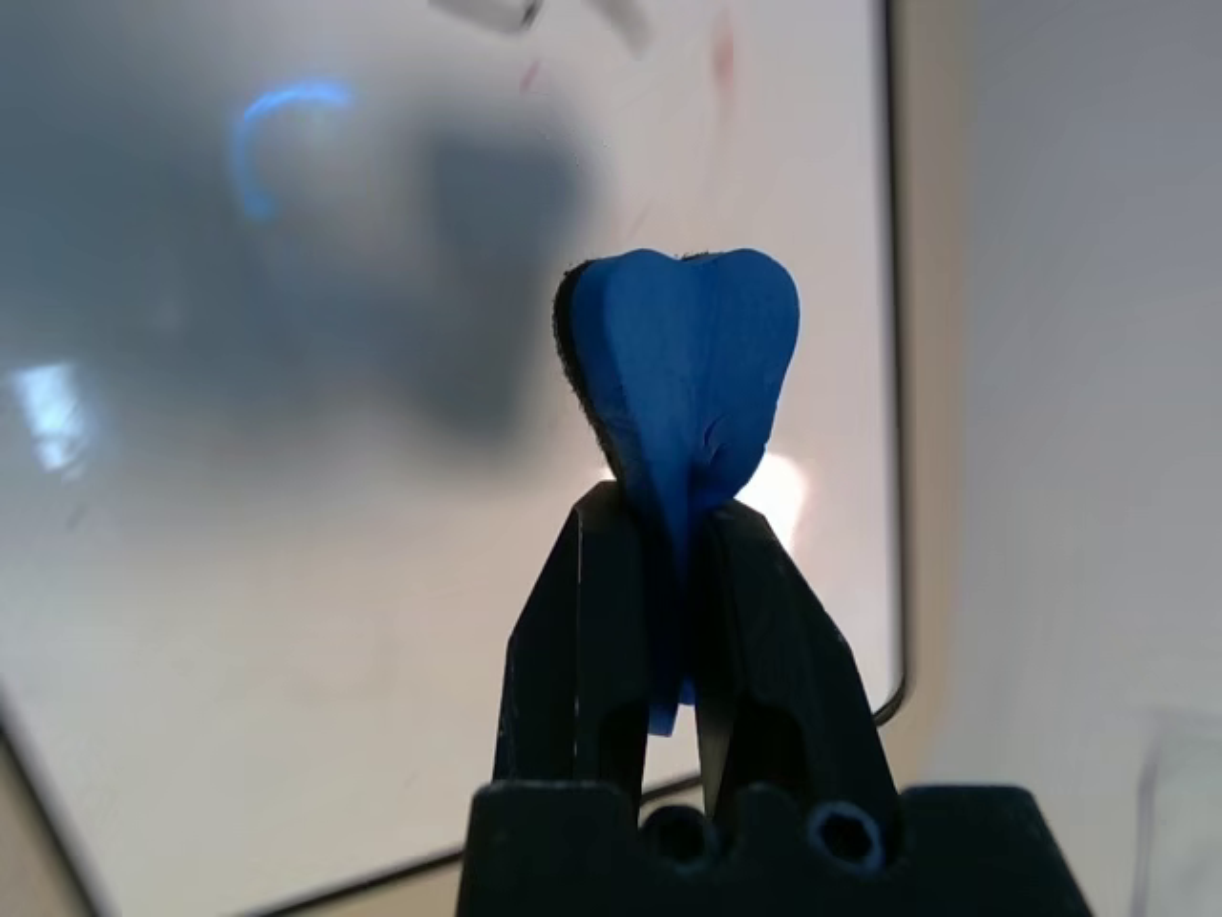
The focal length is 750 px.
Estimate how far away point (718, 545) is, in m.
0.100
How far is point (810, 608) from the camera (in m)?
0.091
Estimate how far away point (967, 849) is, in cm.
6.2
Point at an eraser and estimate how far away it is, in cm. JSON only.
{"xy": [678, 373], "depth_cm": 10.5}
